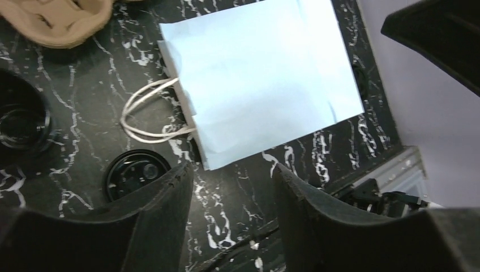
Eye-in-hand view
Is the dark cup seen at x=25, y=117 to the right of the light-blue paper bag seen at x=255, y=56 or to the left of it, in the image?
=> left
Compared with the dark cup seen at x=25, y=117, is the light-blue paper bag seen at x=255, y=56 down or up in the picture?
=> up
